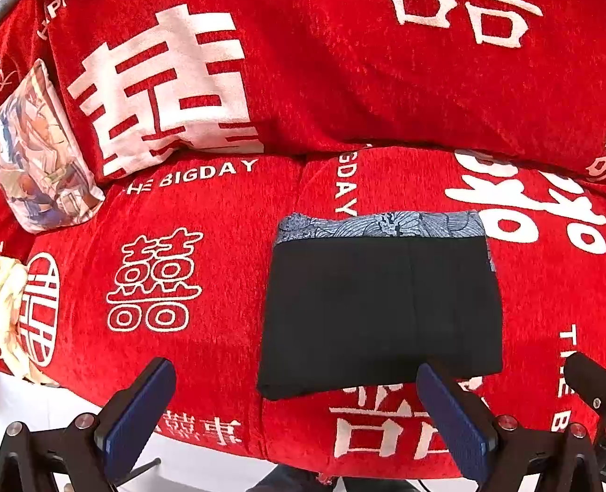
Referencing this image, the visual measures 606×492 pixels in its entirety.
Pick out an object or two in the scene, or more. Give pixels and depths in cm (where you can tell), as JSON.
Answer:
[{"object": "black pants", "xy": [381, 312], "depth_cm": 29.2}, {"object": "backrest", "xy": [339, 49], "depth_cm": 33.1}, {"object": "printed cushion", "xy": [42, 157]}, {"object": "red sofa cover", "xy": [208, 331], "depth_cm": 38.9}, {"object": "cream cloth", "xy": [5, 312]}]

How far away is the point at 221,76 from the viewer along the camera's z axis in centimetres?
36.8

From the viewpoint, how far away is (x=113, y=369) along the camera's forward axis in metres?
0.381

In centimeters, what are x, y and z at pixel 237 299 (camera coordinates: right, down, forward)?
(-9.5, 7.7, 40.7)

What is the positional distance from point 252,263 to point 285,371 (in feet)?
0.610

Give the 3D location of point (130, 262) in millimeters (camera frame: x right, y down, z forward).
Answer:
(-304, 23, 446)

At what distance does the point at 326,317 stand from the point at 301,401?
13.3cm

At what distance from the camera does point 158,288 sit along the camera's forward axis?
0.420 m

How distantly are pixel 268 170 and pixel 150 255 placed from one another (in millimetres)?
255

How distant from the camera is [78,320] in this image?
41.9cm

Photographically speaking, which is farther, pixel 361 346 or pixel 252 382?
pixel 252 382

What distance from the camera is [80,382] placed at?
15.79 inches

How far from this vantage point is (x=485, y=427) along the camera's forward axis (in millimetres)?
61

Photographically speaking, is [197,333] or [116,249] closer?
[197,333]

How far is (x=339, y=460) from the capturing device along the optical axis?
307mm

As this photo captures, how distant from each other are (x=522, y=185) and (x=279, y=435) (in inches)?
22.67

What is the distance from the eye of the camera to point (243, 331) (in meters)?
0.389
